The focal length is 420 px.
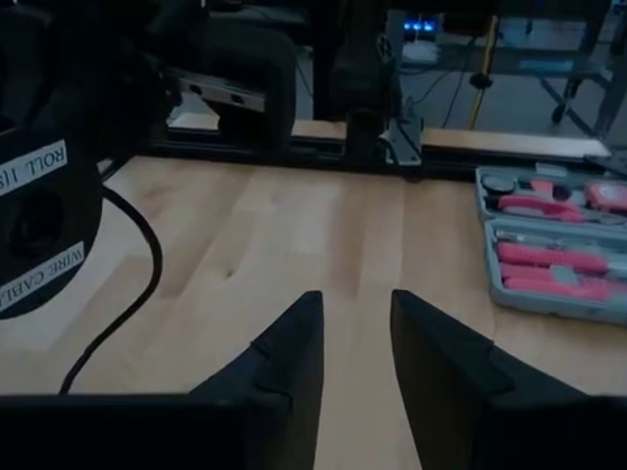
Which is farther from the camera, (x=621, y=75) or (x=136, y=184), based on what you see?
(x=621, y=75)

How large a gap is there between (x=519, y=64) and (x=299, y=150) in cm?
252.3

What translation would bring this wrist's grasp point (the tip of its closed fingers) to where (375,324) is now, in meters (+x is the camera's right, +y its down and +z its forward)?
(0.045, 0.062, 0.278)

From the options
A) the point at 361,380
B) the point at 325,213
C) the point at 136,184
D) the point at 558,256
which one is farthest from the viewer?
the point at 136,184

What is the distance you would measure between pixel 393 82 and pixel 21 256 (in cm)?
51.4

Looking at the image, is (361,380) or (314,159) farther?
(314,159)

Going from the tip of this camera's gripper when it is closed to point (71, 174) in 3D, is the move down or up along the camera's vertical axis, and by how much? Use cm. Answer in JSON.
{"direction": "up", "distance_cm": 4.1}

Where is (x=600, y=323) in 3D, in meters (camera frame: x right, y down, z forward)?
(0.264, 0.081, 0.385)

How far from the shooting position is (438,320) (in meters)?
0.08

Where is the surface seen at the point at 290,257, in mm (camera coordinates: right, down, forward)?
(-25, 25, 463)

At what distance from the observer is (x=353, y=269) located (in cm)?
44.8

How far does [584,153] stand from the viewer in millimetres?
636

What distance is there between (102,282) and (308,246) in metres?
0.22

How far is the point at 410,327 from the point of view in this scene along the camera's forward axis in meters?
0.09

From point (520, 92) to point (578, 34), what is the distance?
0.57m

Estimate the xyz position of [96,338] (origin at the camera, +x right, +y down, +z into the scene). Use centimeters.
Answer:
(-18.5, 8.9, 36.2)

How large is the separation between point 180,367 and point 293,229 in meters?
0.21

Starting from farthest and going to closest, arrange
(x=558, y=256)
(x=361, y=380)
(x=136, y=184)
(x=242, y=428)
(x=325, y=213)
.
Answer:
(x=136, y=184), (x=325, y=213), (x=558, y=256), (x=361, y=380), (x=242, y=428)

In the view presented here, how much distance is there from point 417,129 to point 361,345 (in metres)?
0.39

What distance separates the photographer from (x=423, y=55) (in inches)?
101.59

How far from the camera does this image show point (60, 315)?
1.305 ft

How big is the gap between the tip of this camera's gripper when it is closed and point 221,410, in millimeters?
76

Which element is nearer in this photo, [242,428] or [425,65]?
[242,428]

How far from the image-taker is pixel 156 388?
33.6 centimetres

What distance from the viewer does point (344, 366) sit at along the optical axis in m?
0.35

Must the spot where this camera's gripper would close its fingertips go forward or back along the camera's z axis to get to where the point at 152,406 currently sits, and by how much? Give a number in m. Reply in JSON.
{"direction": "back", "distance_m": 0.073}

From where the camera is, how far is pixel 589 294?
38.5 centimetres
